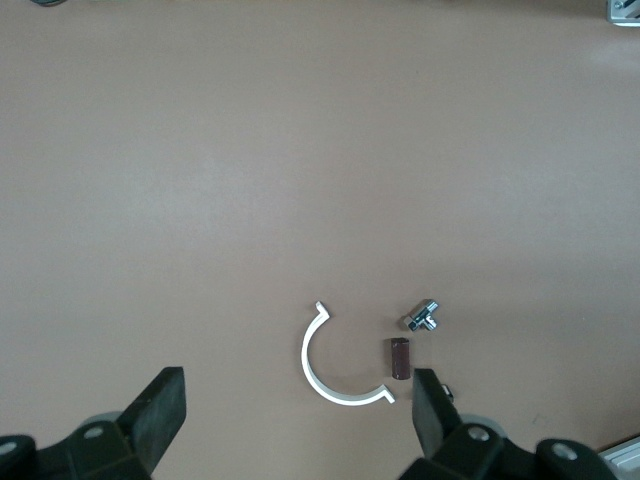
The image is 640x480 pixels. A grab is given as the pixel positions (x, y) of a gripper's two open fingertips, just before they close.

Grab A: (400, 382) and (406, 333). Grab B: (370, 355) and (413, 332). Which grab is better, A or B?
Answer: A

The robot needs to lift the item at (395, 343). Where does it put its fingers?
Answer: [[385, 358], [414, 357]]

